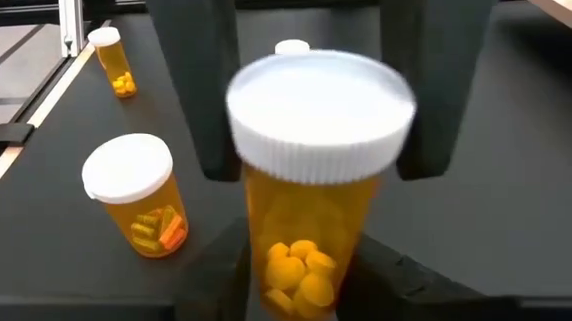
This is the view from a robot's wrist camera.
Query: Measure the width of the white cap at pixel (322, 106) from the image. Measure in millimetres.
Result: Approx. 26 millimeters
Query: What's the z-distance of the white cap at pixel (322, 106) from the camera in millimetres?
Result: Approx. 47 millimeters
